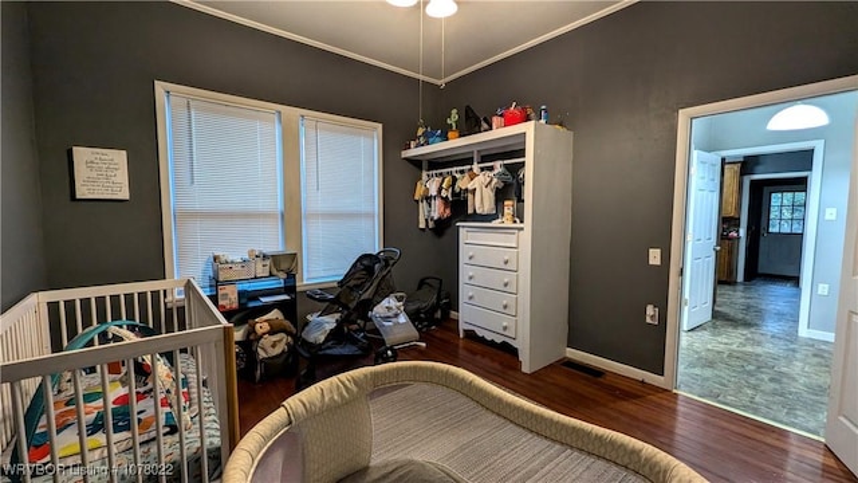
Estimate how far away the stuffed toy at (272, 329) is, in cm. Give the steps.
Opposite edges: (248, 331), (295, 329)
Actual size ≈ 35.3 cm
Size in pixels = √((295 − 248)² + (331 − 329)²) = 47 px
Focal length ≈ 360 px
Depth = focal length × actual size ÷ size in pixels = 360 × 35.3 ÷ 47 = 270.4 cm
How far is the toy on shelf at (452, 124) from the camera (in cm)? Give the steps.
Opposite edges: (452, 108), (453, 139)
Actual size ≈ 32.1 cm
Size in pixels = √((453 − 452)² + (139 − 108)²) = 31 px
Depth = focal length × actual size ÷ size in pixels = 360 × 32.1 ÷ 31 = 372.8 cm
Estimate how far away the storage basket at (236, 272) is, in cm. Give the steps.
Opposite edges: (212, 273), (254, 269)
Actual size ≈ 32.9 cm
Size in pixels = √((254 − 212)² + (273 − 269)²) = 42 px
Depth = focal length × actual size ÷ size in pixels = 360 × 32.9 ÷ 42 = 282.0 cm
